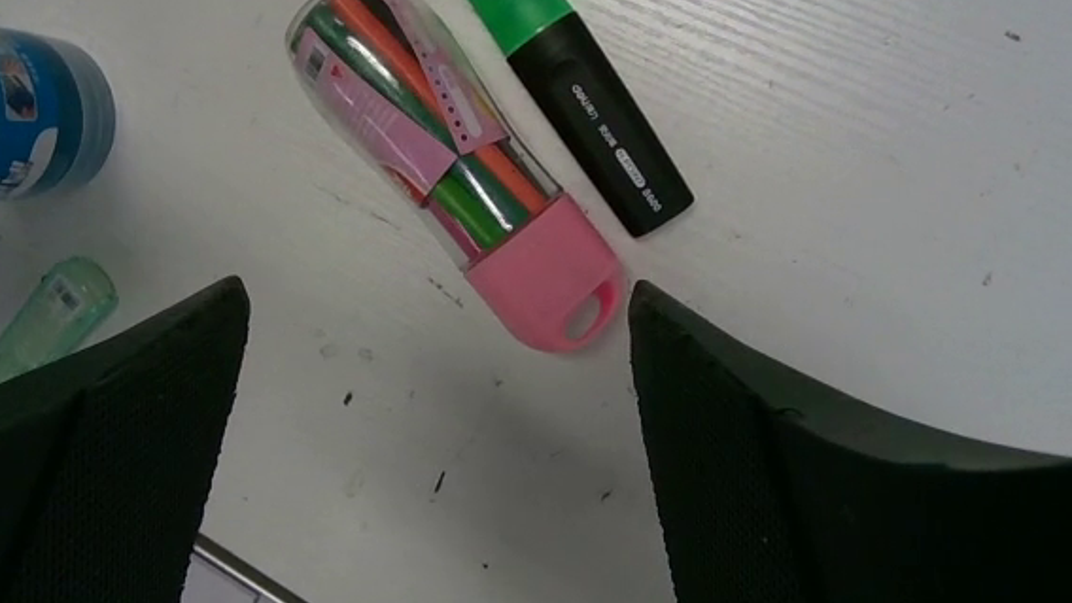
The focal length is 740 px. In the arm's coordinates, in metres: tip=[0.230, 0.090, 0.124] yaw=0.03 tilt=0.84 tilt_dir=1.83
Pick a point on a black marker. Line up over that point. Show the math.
Black marker: pixel (556, 59)
Going straight down, the gripper lands at: (505, 251)
Offset right in the picture ≈ 0.011 m
Offset up in the picture ≈ 0.059 m
Picture right, in the arm's axes = (cos(yaw), sin(yaw)) = (cos(0.03), sin(0.03)) = (1.000, 0.030)
Picture up, in the arm's axes = (-sin(yaw), cos(yaw)) = (-0.030, 1.000)
Move = offset right · picture right + offset up · picture up = 0.011 · (1.000, 0.030) + 0.059 · (-0.030, 1.000) = (0.009, 0.059) m
Target = tip + move = (0.230, 0.090) + (0.009, 0.059) = (0.239, 0.149) m
Length of the move = √(0.009² + 0.059²) = 0.060 m
Lined up before the move (within 0.02 m)? 0.060 ≥ 0.02, so no
